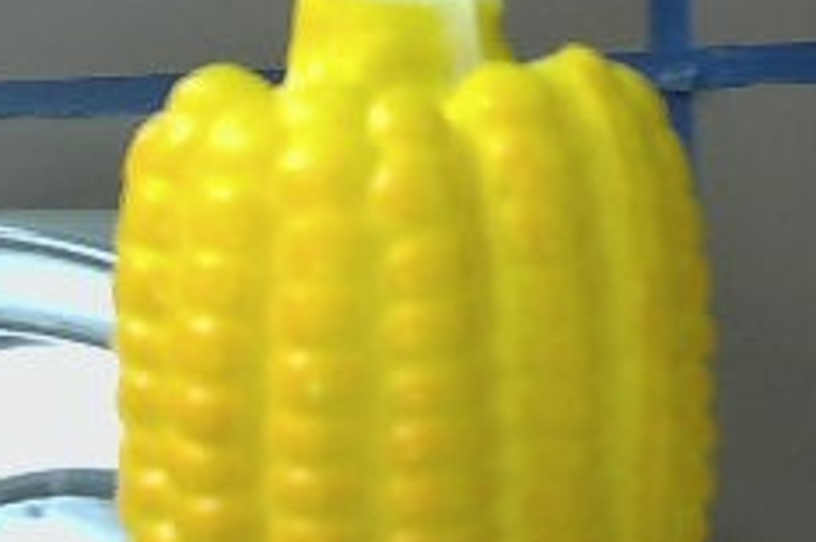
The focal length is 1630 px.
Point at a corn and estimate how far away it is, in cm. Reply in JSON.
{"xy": [415, 274], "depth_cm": 12.2}
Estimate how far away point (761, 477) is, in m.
0.379
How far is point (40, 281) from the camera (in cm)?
28.9
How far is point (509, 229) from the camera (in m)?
0.123
